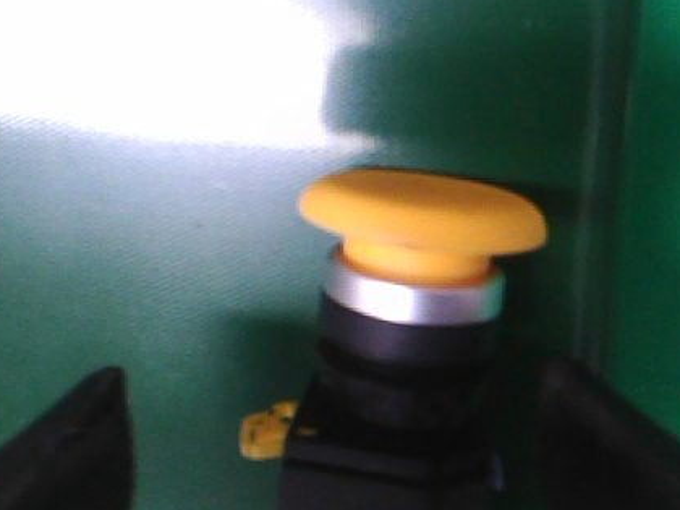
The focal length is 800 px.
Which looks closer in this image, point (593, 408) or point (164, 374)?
point (593, 408)

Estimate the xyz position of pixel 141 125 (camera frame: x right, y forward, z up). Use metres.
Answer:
(-0.037, 0.148, 0.024)

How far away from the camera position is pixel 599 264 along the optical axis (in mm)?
147

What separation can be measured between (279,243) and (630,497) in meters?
0.078

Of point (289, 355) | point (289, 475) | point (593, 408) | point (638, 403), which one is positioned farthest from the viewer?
point (638, 403)

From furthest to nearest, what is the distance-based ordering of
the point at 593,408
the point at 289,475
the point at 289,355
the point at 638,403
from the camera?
1. the point at 638,403
2. the point at 289,355
3. the point at 289,475
4. the point at 593,408

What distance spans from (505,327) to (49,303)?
87mm

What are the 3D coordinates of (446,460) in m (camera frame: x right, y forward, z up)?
(0.016, 0.124, -0.031)

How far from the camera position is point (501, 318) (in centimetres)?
14.8

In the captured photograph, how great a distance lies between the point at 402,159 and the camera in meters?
0.145

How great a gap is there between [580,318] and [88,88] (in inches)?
3.96

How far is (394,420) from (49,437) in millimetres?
54

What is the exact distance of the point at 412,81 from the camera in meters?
0.142

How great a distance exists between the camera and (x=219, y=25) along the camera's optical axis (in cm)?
14.4

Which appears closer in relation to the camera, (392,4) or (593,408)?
(593,408)

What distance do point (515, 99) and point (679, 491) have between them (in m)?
0.078

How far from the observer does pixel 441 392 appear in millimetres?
126

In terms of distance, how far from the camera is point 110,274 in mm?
153

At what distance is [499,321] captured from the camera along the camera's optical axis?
0.148 m

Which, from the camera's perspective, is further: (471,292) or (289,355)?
(289,355)

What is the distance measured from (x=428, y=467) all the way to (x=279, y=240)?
0.050 metres

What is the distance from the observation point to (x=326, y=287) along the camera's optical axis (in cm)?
13.4

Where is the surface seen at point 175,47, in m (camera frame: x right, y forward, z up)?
(-0.030, 0.145, 0.038)
